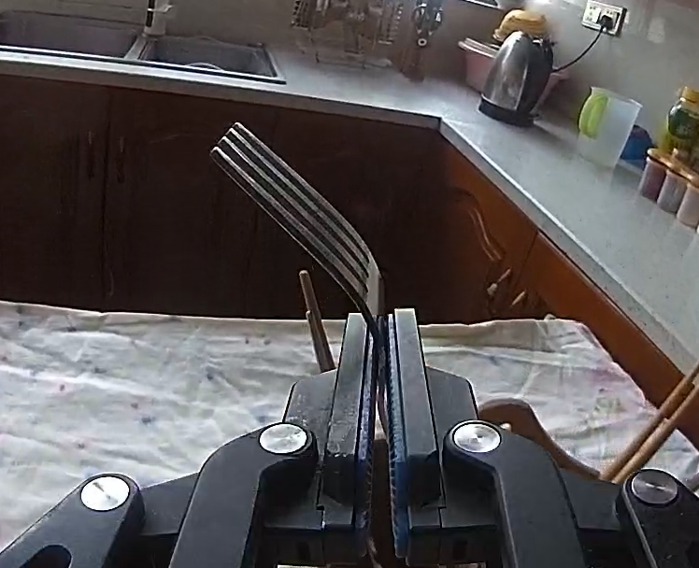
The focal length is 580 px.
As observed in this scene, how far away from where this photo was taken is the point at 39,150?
1070mm

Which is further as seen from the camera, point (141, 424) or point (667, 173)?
point (667, 173)

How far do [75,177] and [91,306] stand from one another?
336 millimetres

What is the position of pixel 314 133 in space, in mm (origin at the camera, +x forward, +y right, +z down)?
(1188, -76, -317)

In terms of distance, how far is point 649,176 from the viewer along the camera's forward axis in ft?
3.429

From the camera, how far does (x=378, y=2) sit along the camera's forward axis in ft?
4.620

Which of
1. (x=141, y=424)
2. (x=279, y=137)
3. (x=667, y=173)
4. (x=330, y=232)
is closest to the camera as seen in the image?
(x=330, y=232)

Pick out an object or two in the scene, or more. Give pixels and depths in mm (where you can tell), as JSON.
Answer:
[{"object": "kettle", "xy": [520, 68], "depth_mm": 1273}, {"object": "fork", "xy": [300, 213]}, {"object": "sink", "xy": [113, 40], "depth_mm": 1329}]

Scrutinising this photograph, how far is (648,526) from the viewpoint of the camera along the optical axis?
2.52 inches

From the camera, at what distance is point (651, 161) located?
1.036m

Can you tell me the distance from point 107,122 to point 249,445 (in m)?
1.154

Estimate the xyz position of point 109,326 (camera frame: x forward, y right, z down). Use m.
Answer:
(0.491, -0.215, 0.044)

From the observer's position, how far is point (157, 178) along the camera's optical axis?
1.174 metres

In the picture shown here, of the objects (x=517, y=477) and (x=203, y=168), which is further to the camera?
(x=203, y=168)

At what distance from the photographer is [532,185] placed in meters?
0.966

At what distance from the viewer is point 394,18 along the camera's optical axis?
1.451 metres

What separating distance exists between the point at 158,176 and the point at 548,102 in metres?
1.134

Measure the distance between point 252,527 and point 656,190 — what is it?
117.5 centimetres
